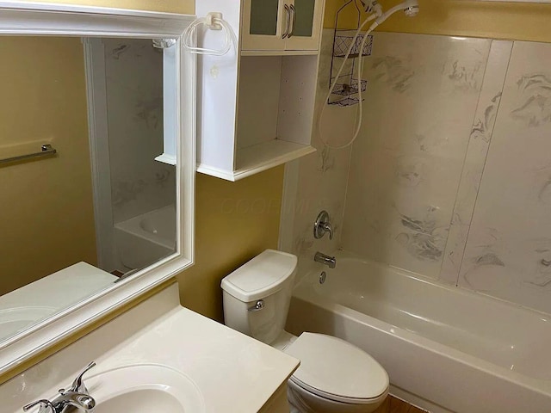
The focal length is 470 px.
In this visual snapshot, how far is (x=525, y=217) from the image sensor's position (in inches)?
90.7

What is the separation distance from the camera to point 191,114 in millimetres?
1351

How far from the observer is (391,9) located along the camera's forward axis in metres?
2.14

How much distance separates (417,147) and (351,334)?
3.37 feet

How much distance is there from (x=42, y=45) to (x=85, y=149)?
26 cm

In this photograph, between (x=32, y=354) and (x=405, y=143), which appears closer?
(x=32, y=354)

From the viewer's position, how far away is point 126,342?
52.4 inches

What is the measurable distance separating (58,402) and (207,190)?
0.76 metres

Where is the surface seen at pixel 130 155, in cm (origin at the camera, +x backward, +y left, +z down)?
(-129, 40, -14)

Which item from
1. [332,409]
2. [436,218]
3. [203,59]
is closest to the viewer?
[203,59]

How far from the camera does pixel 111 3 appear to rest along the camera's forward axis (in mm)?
1069

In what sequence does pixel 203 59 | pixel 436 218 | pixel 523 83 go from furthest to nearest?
pixel 436 218 > pixel 523 83 > pixel 203 59

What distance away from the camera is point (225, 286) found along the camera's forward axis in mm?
1666

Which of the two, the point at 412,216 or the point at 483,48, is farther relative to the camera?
the point at 412,216

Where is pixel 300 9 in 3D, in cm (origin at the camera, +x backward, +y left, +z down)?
(-145, -8, -61)

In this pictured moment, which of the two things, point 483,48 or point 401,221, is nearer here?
point 483,48

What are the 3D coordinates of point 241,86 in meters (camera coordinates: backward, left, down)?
(-1.62, 0.12, -0.41)

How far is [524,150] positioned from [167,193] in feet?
5.63

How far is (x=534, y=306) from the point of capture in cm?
241

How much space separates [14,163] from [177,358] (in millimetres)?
640

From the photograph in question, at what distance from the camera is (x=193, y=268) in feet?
5.27

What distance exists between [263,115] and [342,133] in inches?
33.7

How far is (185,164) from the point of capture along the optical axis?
1397 millimetres
